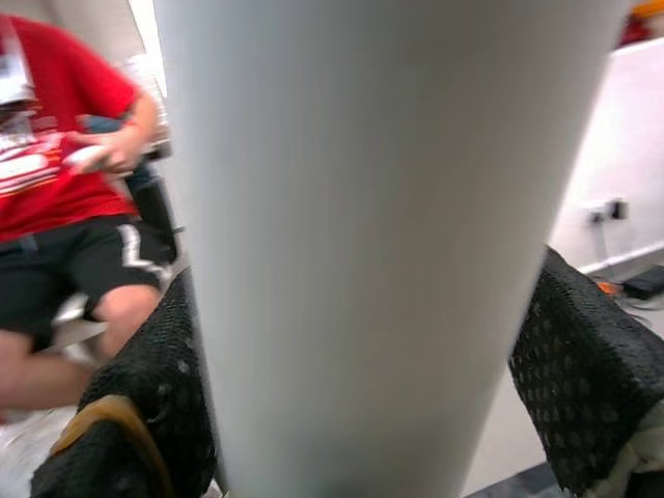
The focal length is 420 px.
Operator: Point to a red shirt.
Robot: (53, 176)
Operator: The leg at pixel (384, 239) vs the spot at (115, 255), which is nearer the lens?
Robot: The leg at pixel (384, 239)
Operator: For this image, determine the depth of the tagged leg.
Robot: No tagged leg in view, so I can't say.
